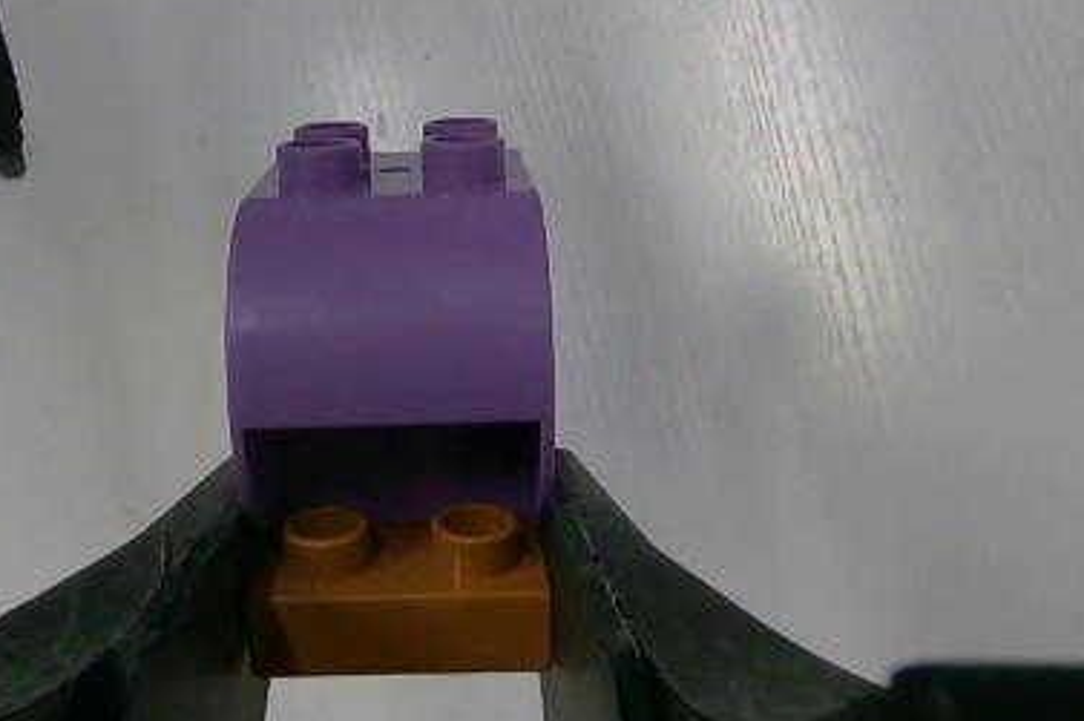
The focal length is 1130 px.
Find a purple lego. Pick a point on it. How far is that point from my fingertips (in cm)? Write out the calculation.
Where the fingertips would meet: at (408, 470), depth ≈ 14.9 cm
Purple lego: at (389, 291), depth ≈ 11.0 cm
Ahead = object depth − fingertip depth = 11.0 − 14.9 = -3.9 cm
Right of the fingertips ≈ 0.0 cm
Down from the fingertips ≈ -2.2 cm
Total distance = √(ahead² + right² + down²) = √((-3.9)² + 0.0² + (-2.2)²) = 4.5 cm
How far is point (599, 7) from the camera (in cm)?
41.2
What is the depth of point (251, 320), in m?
0.109
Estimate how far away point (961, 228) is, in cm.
36.1
